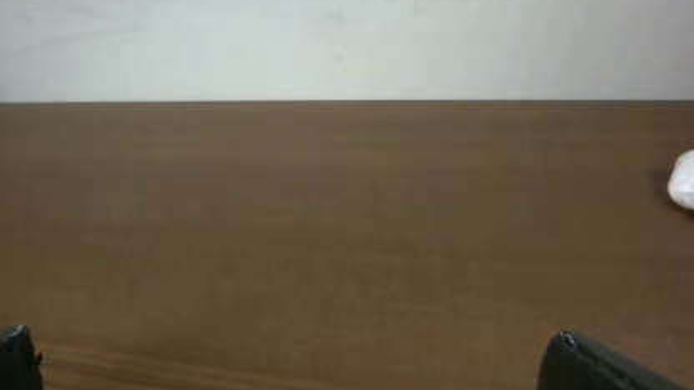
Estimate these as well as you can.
the surface at column 511, row 204 distance to camera	444 mm
the surface at column 10, row 137 distance to camera	579 mm
the surface at column 623, row 14 distance to camera	561 mm
the surface at column 85, row 335 distance to camera	332 mm
the surface at column 461, row 64 distance to camera	602 mm
the surface at column 212, row 9 distance to camera	587 mm
the surface at column 546, row 164 depth	493 mm
